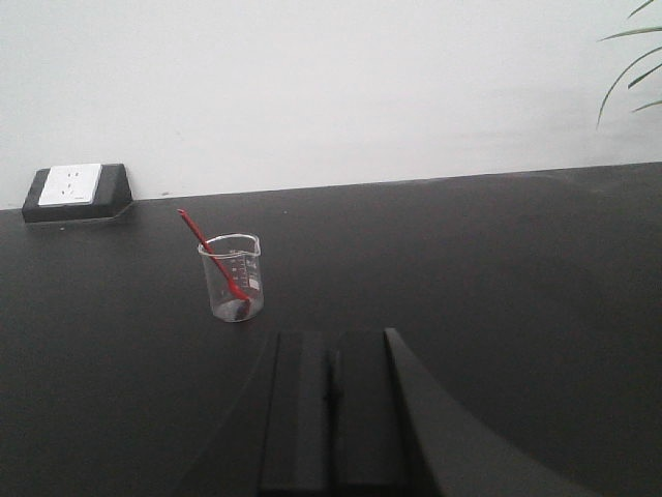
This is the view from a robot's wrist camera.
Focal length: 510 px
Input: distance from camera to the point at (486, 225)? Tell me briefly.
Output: Seen from the camera, the point at (486, 225) lies at a depth of 688 mm.
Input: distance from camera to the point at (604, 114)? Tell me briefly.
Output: Seen from the camera, the point at (604, 114) lies at a depth of 890 mm.
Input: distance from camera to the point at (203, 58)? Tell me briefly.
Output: Seen from the camera, the point at (203, 58) lies at a depth of 823 mm.
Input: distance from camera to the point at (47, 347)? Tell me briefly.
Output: Seen from the camera, the point at (47, 347) lies at a depth of 480 mm.
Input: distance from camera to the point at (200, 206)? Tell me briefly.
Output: Seen from the camera, the point at (200, 206) lies at a depth of 853 mm.
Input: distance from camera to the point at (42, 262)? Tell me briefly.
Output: Seen from the camera, the point at (42, 262) lies at a depth of 676 mm.
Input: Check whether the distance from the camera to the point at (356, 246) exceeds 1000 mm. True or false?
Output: false
